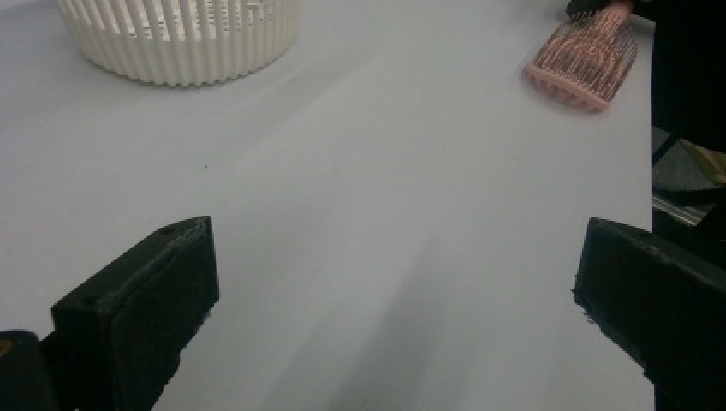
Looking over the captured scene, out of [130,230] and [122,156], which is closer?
[130,230]

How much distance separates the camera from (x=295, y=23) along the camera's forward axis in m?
0.255

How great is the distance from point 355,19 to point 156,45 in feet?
0.585

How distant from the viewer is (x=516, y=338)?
6.35 inches

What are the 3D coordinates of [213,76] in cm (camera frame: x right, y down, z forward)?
(-8.8, -7.6, 21.8)

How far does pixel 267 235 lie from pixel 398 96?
142mm

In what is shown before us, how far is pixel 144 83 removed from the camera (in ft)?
0.717

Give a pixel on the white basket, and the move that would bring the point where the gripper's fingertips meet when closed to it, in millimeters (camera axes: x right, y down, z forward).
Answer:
(184, 40), offset (-104, -95, 81)

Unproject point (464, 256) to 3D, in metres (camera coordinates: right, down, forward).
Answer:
(0.050, 0.025, 0.184)

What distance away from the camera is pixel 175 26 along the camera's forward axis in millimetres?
188

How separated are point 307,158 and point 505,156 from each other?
12.7cm

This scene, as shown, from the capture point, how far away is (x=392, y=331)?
0.153 meters

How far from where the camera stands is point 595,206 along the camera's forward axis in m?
0.225

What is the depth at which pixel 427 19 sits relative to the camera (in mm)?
345

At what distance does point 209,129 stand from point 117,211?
6.6 centimetres

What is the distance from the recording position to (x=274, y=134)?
0.212 m

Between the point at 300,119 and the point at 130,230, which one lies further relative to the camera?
the point at 300,119

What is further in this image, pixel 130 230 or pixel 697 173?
pixel 697 173
